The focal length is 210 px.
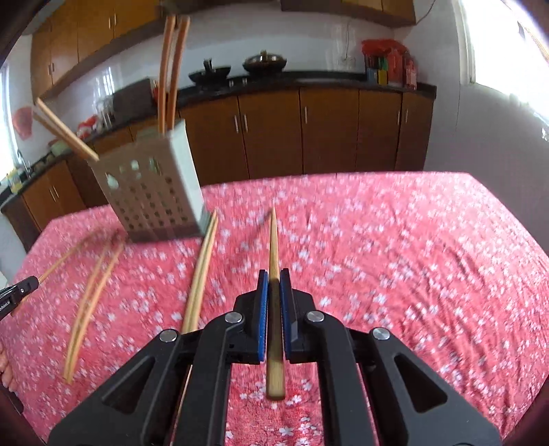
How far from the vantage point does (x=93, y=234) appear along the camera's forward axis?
11.81 inches

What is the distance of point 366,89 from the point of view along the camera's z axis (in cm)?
112.2

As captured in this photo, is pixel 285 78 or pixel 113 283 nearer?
pixel 113 283

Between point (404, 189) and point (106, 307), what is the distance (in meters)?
0.495

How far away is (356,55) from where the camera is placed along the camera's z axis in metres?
1.379

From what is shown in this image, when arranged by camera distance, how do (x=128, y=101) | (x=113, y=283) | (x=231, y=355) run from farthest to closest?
(x=128, y=101), (x=113, y=283), (x=231, y=355)

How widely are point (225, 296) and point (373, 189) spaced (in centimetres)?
29.2

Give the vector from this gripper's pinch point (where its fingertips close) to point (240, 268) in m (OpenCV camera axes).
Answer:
(-0.038, 0.013, 0.099)

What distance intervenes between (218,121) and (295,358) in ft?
4.448

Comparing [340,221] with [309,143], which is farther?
[309,143]

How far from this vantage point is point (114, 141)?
1.093 m

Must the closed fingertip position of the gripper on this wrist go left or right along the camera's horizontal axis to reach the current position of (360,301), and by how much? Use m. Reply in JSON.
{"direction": "right", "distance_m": 0.081}

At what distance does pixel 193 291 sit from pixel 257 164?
4.243ft

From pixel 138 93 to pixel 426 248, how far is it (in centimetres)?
210.9

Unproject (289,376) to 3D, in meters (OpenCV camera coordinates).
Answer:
(0.012, 0.121, 0.134)

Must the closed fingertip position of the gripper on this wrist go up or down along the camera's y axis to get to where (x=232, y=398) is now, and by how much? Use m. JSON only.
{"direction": "down", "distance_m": 0.100}

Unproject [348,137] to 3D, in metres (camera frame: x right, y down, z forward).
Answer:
(0.525, -0.603, 1.344)

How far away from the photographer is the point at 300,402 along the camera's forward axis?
0.380 feet

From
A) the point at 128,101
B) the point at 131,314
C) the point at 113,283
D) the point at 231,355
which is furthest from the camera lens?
the point at 128,101

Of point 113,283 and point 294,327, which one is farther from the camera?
point 113,283

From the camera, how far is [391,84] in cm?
129.1

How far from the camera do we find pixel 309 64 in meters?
1.440

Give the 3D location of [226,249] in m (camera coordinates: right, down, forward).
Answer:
(-0.059, 0.032, 0.254)

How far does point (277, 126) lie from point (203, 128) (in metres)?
0.471

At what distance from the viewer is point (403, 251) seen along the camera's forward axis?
22.4 cm

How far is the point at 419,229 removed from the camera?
250mm

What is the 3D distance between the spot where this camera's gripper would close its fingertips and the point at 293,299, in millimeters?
44
